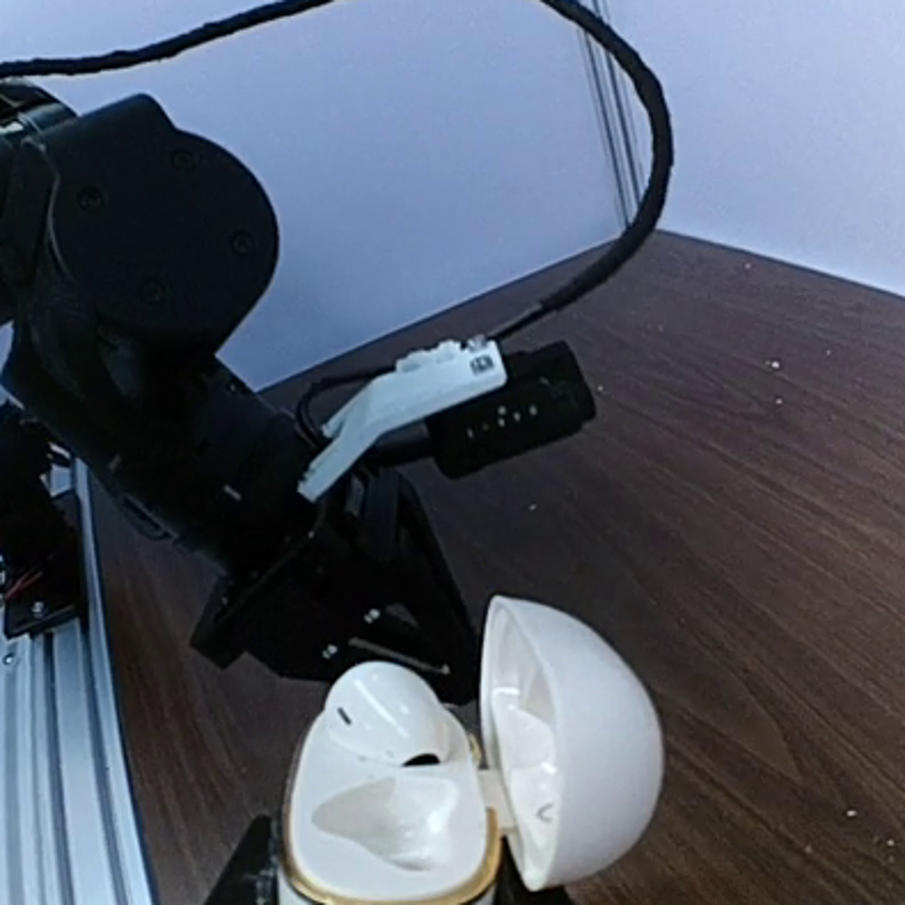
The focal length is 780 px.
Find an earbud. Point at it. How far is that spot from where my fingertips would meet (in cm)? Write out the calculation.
Where the fingertips would meet: at (380, 848), depth ≈ 9.2 cm
Earbud: at (386, 713), depth ≈ 9.2 cm
Ahead = object depth − fingertip depth = 9.2 − 9.2 = 0.0 cm
Right of the fingertips ≈ 0.1 cm
Down from the fingertips ≈ -2.0 cm
Straight-line distance = √(ahead² + right² + down²) = √(0.0² + 0.1² + (-2.0)²) = 2.0 cm
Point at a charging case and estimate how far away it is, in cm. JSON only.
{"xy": [390, 862], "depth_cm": 6.8}
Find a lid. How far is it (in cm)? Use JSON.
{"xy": [573, 736], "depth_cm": 6.6}
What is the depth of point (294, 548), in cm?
22.8
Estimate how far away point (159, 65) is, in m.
0.680
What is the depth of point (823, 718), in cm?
28.9
